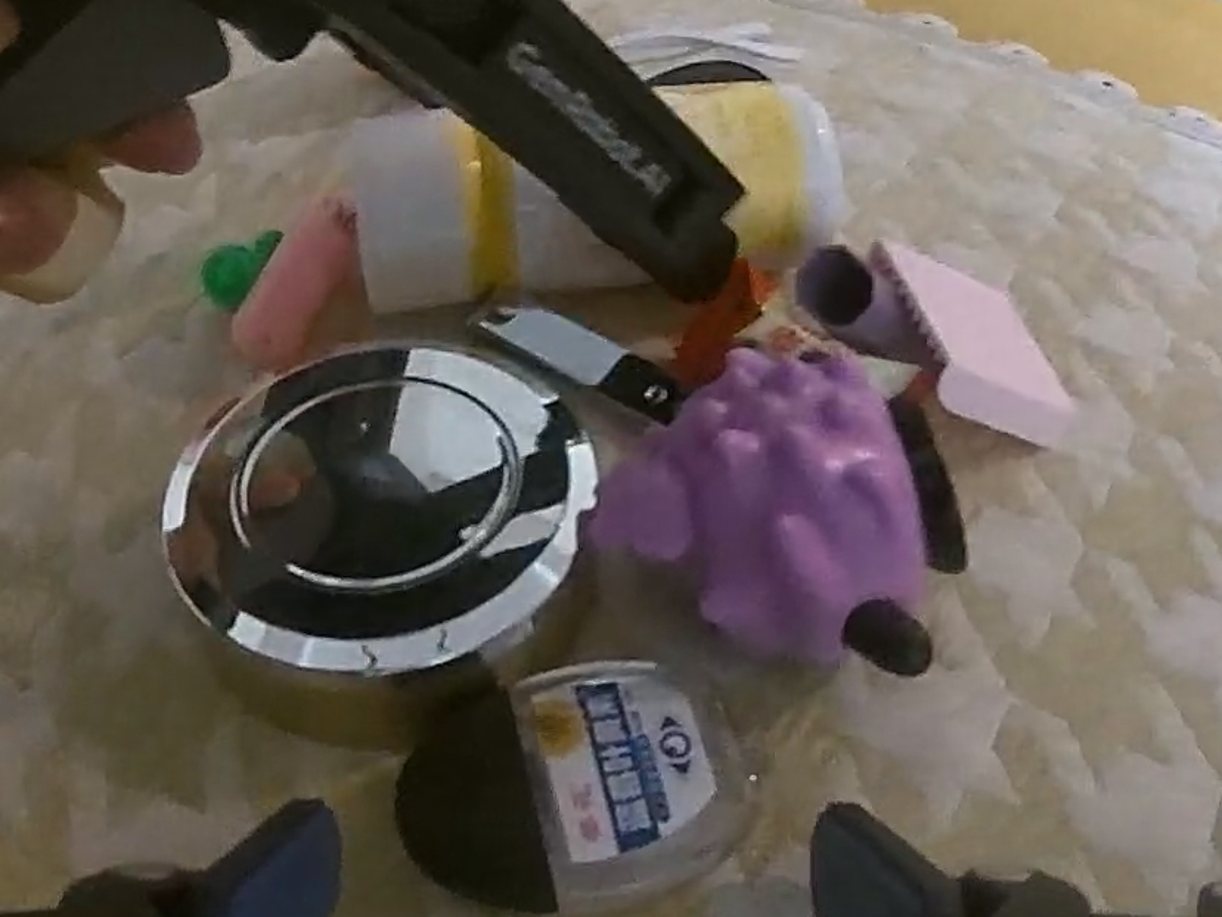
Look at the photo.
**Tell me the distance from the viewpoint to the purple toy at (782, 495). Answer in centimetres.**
Roughly 16.4 centimetres from the viewpoint.

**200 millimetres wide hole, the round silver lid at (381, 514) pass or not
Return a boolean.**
True

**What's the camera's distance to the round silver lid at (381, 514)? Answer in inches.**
Estimated at 7.1 inches.

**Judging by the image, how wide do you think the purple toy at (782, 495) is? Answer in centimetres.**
Looks like 5.1 centimetres.

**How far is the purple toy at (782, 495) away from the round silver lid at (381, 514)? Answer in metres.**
The distance is about 0.066 metres.

